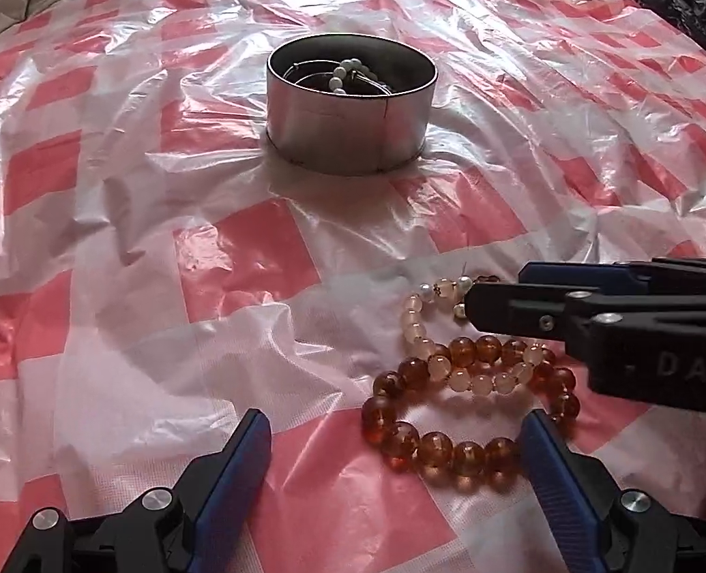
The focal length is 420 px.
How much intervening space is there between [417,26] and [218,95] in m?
0.253

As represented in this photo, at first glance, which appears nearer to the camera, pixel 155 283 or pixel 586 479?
pixel 586 479

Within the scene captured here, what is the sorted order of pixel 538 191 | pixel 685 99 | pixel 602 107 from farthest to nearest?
pixel 685 99
pixel 602 107
pixel 538 191

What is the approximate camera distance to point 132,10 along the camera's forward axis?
1.242 ft

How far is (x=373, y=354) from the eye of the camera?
0.156m

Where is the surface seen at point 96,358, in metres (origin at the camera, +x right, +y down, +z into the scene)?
(-0.101, 0.027, 0.141)

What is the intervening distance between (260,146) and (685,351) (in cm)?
22.4

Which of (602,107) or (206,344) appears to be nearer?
(206,344)

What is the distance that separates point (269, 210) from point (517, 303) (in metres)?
0.121

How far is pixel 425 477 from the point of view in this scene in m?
0.123

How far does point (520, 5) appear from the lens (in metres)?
0.546

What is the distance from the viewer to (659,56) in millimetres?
500

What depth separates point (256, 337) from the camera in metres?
0.155

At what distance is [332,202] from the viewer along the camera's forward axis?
20.3cm

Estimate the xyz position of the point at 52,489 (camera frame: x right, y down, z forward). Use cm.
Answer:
(-9.9, 6.2, 9.7)

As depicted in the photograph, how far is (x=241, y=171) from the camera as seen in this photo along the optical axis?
212 millimetres

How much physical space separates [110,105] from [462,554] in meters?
0.310

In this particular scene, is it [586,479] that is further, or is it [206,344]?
[206,344]

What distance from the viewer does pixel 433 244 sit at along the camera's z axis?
192mm

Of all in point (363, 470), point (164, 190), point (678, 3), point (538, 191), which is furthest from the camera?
point (678, 3)

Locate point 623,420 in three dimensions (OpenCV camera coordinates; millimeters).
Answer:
(106, 53, 135)

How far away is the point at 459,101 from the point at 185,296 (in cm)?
22.1
